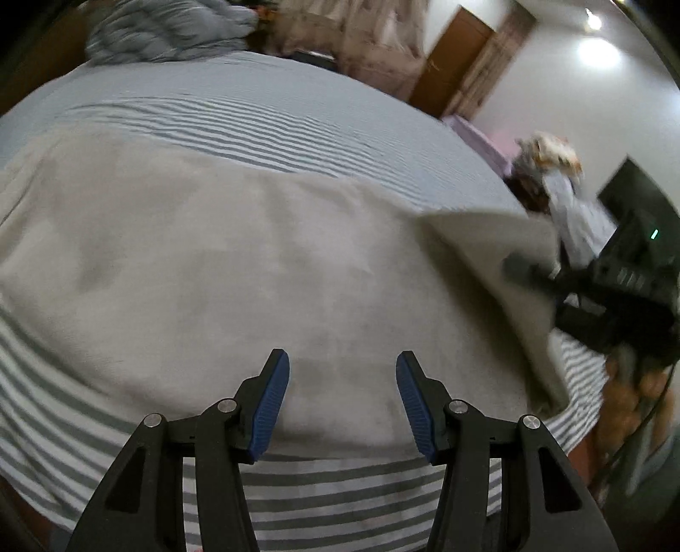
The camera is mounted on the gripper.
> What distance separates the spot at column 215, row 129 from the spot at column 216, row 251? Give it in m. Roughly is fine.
0.21 m.
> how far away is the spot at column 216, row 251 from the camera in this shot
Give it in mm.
172 mm.
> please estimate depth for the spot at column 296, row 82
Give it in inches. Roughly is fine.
23 in.
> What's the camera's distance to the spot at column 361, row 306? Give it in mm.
201 mm.
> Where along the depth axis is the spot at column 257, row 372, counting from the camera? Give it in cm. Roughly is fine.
14 cm.
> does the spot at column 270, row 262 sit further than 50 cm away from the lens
No.
